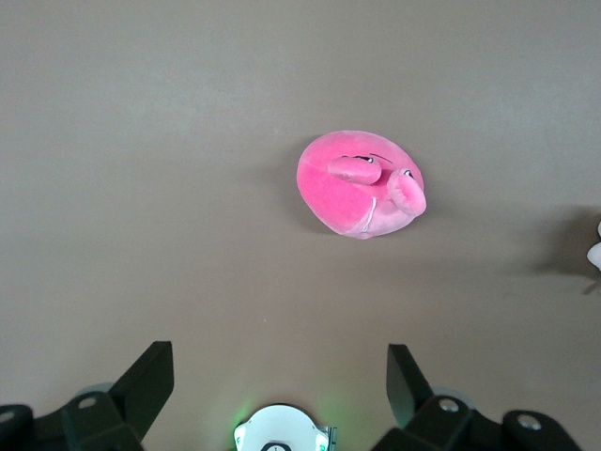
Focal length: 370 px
[INFO] TCP correction for the pink toy at [360, 182]: 0.08 m to the right / 0.09 m up.
[INFO] fingers to the pink toy at [360, 182] forward along the approach axis: 0.28 m.
